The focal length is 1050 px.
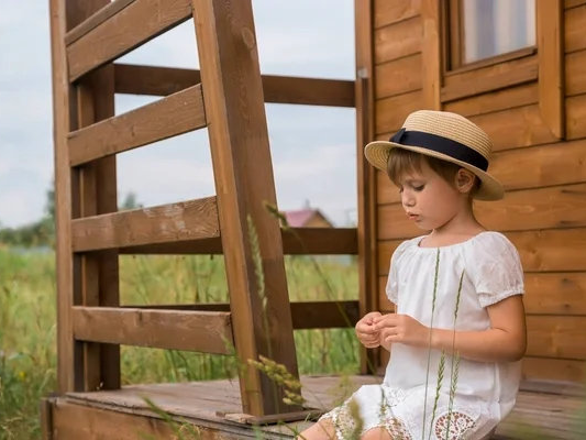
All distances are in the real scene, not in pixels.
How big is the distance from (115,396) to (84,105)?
4.20ft

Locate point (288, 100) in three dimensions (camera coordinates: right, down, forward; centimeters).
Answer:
(-2, -59, 518)

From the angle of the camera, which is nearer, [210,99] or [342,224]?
[210,99]

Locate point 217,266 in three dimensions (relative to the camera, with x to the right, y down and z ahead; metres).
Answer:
(-0.49, 0.30, 6.84)

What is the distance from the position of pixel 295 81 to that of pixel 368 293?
1.10 metres

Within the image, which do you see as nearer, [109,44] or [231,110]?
[231,110]

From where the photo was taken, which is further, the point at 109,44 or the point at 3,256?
the point at 3,256

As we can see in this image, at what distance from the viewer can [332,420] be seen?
8.12 ft

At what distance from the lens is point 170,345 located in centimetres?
364

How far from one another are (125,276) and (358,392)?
6.72 meters

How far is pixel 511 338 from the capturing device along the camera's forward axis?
244 cm

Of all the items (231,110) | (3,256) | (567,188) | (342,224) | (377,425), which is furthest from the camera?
(3,256)

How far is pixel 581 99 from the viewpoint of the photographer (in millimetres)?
4005

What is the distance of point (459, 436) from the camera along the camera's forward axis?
7.97 feet

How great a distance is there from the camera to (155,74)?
4.76 m

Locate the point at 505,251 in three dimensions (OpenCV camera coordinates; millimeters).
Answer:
(512, 76, 2544)

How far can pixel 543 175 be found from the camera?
13.8 ft

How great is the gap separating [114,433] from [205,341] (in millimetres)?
848

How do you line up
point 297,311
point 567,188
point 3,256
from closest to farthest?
point 567,188, point 297,311, point 3,256

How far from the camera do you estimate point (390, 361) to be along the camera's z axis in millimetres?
2660

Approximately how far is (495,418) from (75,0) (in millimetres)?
2960

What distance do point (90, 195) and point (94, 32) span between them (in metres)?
0.71

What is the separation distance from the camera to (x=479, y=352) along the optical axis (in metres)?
2.42
